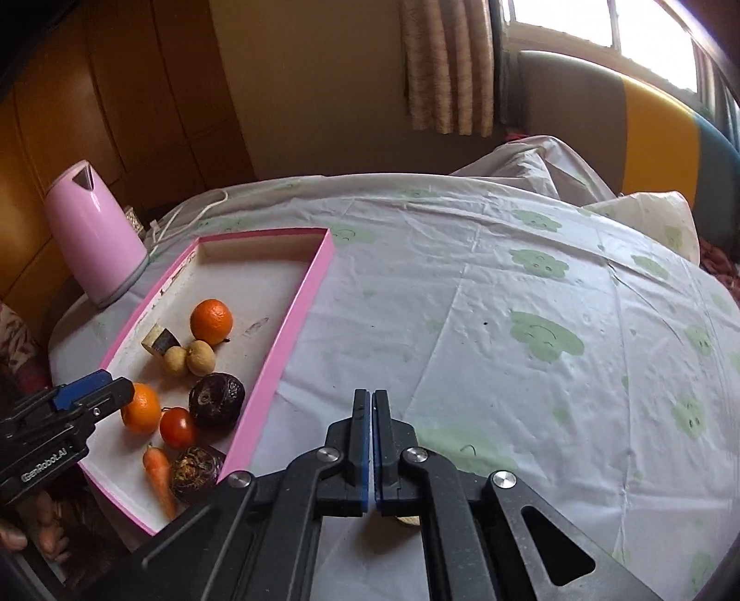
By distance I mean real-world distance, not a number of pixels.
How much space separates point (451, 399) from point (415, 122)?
104.8 cm

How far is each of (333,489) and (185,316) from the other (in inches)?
10.50

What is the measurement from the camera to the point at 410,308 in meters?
0.233

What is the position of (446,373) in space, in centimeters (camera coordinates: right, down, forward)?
(5.4, 3.5, 18.9)

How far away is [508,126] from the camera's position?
76.4 centimetres

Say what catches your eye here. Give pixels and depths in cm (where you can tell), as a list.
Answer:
- pink-rimmed white tray [296, 309]: 21.5 cm
- carrot [160, 476]: 13.1 cm
- small tomato [178, 427]: 15.1 cm
- pink kettle [93, 230]

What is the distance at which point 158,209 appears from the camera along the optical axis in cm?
67.3

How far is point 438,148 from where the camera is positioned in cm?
100.5

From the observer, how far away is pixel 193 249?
0.304m

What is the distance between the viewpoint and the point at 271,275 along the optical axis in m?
0.280

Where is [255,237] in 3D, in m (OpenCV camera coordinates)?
(-0.129, -0.098, 0.300)

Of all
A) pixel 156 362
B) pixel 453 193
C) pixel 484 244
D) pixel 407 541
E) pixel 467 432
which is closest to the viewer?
pixel 407 541

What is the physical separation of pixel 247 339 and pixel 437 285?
0.563 feet

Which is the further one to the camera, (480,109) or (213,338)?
(480,109)

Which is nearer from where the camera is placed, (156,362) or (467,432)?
(467,432)

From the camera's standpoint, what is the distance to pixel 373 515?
0.429 feet

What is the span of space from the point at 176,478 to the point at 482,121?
1.112 metres

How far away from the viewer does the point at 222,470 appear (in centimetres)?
12.4
